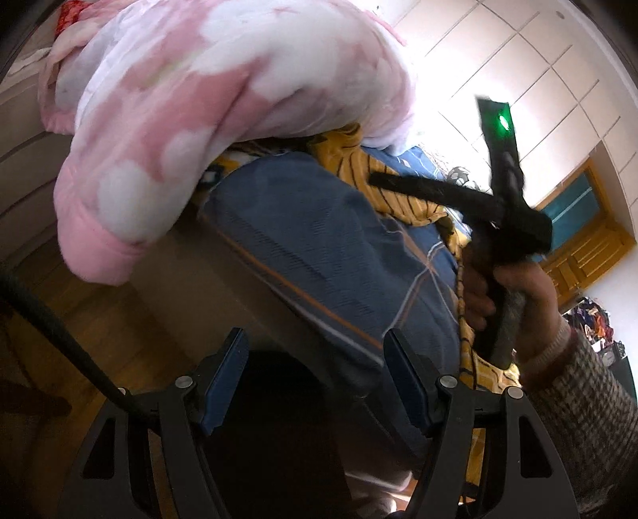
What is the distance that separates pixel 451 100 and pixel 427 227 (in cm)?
202.1

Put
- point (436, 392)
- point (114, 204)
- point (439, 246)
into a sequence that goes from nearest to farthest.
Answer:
point (436, 392)
point (114, 204)
point (439, 246)

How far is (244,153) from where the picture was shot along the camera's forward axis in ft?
0.649

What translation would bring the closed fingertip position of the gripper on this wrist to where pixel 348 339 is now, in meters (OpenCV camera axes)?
(0.022, 0.014, 0.033)

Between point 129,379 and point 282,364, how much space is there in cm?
44.7

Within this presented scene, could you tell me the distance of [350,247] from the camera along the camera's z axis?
0.188 metres

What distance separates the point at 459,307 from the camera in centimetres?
29.6

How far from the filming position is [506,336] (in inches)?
4.70

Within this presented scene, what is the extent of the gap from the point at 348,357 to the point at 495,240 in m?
0.124

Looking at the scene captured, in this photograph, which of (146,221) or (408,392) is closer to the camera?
(408,392)

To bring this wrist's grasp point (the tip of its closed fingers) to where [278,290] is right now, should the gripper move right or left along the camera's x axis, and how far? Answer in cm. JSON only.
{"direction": "left", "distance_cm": 2.6}

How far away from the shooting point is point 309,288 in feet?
0.543

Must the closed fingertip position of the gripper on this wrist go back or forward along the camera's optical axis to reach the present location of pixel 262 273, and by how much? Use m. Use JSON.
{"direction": "forward", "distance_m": 0.033}

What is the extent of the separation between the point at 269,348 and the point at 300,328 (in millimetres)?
50

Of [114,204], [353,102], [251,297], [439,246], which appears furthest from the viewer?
[439,246]

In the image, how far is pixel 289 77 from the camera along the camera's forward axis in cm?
10.4

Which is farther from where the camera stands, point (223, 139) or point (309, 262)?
point (309, 262)

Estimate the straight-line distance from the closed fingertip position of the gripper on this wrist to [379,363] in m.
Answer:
0.065

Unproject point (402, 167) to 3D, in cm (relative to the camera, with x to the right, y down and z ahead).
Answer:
(19.8, -23.5, 51.4)

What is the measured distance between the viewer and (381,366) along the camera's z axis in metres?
0.164

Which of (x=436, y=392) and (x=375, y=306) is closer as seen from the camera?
(x=436, y=392)

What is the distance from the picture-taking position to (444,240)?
0.389 metres

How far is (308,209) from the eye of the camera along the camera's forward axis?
18.4 centimetres

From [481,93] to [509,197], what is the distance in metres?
2.305

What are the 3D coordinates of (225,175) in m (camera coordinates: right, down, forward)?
(-0.075, -0.075, 0.179)

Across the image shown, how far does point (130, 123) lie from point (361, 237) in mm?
184

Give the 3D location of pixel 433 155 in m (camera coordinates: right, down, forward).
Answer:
(0.603, -0.587, 1.079)
